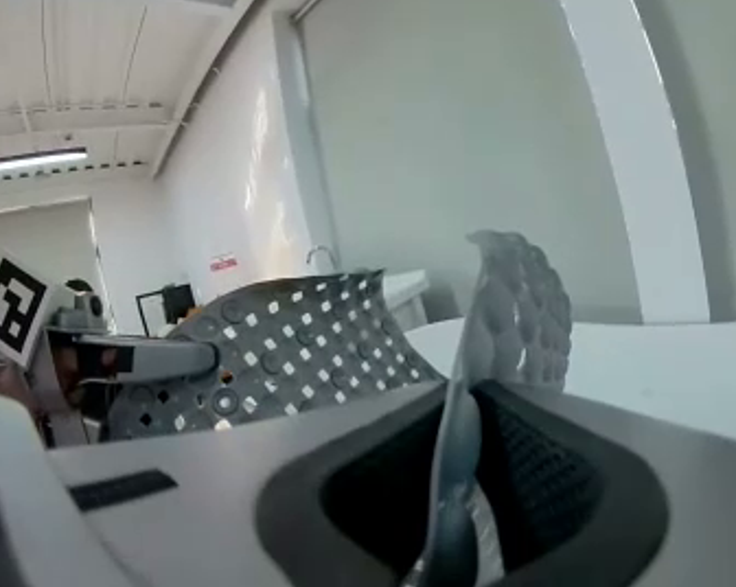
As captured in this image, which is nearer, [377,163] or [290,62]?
[377,163]

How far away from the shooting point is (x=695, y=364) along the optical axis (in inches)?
25.23

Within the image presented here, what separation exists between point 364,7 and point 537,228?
1.426 m

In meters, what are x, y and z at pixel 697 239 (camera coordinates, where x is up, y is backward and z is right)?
(0.102, -0.609, 0.883)

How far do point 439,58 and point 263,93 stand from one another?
4.062 feet

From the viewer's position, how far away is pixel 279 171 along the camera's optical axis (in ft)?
6.425

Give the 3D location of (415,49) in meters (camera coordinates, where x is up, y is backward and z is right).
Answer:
(1.068, -1.212, 0.151)

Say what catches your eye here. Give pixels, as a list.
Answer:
- mat [279, 336]

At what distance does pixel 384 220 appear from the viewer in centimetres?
165.7

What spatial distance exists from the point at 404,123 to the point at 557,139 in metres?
0.723

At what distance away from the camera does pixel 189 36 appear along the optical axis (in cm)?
199.2

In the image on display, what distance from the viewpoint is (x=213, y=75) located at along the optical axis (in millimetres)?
2369

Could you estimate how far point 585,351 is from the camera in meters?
0.887

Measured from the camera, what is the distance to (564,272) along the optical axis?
108.3 centimetres

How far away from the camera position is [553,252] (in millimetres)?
1088

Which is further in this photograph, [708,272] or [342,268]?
[342,268]

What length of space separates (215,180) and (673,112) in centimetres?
308.9
